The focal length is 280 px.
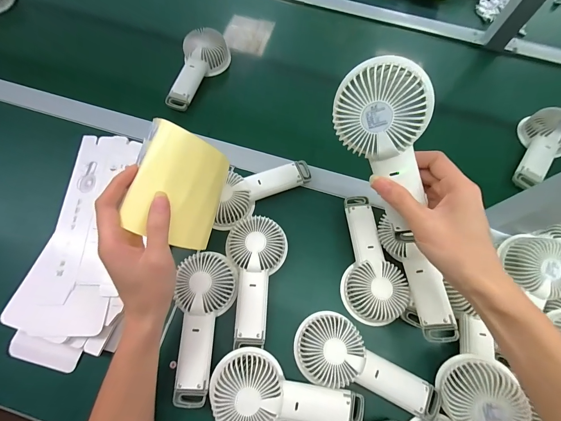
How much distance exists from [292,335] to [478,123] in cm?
59.4

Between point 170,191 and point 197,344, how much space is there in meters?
0.200

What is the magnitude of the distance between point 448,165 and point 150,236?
28.7 centimetres

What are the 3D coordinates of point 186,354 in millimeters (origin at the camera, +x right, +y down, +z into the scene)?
(-116, 179, 345)

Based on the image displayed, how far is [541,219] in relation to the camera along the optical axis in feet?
1.181

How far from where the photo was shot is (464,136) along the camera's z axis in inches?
23.79

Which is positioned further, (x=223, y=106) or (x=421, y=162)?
(x=223, y=106)

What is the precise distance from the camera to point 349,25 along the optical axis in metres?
0.869

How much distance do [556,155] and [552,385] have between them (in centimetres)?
44.2

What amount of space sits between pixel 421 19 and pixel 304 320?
0.686 metres

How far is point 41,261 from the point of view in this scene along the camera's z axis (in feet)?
1.223

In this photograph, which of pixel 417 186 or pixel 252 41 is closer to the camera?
pixel 417 186

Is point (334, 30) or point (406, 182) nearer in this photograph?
point (406, 182)

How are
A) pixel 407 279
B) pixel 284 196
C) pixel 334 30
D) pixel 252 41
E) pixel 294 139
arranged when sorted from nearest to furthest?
pixel 407 279 → pixel 284 196 → pixel 294 139 → pixel 252 41 → pixel 334 30

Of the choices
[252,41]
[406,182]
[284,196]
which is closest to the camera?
[406,182]

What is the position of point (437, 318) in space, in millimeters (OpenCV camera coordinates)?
(194, 134, 344)

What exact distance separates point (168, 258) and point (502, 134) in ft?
2.114

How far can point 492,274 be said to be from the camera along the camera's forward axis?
0.762 feet

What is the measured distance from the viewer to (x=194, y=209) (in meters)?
0.301

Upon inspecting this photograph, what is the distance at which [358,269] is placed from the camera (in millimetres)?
387

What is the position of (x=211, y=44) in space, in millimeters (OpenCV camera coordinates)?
(-130, -311, 519)

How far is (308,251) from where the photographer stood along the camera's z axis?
1.401ft

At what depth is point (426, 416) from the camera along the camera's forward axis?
1.105 ft
